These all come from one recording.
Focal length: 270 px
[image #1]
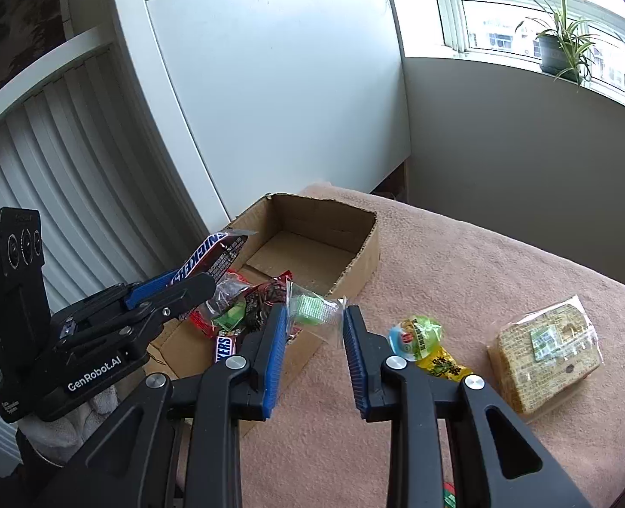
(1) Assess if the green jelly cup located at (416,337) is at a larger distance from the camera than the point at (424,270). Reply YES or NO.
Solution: NO
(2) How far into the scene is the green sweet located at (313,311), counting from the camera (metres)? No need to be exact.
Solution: approximately 0.12 meters
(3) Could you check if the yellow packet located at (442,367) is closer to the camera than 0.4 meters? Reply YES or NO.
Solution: YES
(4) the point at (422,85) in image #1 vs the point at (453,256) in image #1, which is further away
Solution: the point at (422,85) in image #1
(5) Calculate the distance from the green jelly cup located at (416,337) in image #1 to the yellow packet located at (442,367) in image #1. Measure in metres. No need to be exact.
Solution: approximately 0.04 meters
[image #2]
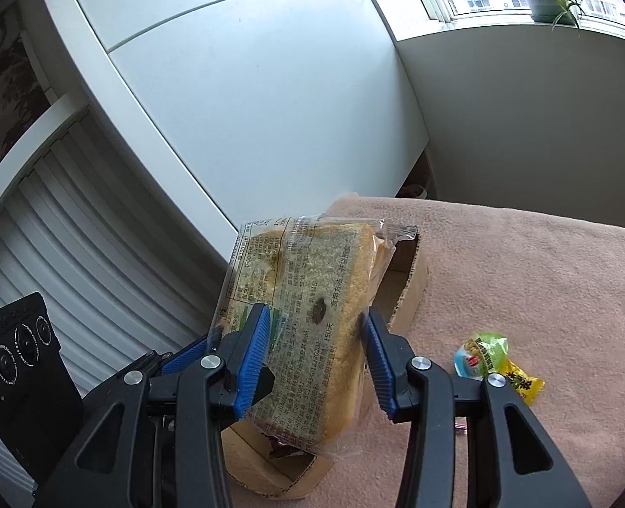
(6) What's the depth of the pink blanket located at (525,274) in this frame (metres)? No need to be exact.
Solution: approximately 0.20 meters
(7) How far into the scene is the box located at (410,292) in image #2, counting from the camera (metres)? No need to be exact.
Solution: approximately 0.19 meters
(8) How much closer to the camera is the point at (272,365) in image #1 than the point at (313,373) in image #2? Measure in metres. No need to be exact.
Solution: 0.03 meters
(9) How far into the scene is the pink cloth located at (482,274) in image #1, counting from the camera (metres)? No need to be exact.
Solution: approximately 0.25 meters
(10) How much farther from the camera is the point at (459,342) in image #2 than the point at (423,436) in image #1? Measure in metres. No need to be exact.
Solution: 0.15 meters
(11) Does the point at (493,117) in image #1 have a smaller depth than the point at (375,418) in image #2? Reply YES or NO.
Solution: NO
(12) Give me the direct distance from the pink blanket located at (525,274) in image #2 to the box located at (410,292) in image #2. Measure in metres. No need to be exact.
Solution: approximately 0.13 meters
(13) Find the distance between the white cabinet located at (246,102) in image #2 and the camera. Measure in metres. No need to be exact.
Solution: approximately 0.30 meters
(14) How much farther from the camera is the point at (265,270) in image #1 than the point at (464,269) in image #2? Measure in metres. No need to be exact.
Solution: 0.09 meters
